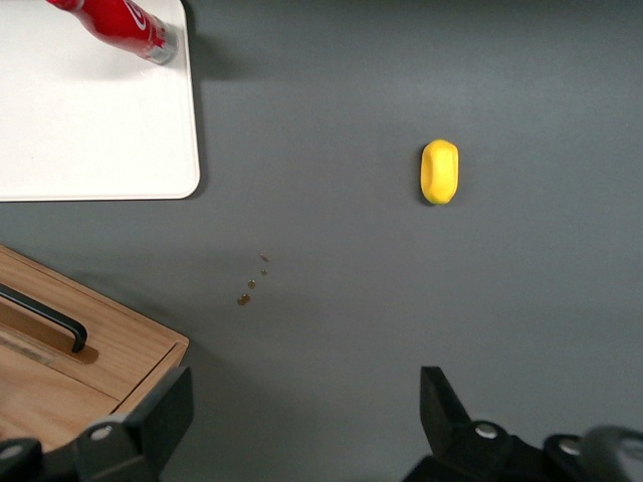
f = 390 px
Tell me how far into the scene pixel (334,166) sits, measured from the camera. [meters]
0.526 m, roughly.

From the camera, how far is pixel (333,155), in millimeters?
It's about 523 mm away.

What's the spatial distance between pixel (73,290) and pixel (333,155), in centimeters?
Close to 42.4 cm.

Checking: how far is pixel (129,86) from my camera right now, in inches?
It's 20.1 in away.

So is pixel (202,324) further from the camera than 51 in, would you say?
No.

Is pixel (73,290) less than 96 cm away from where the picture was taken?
Yes.

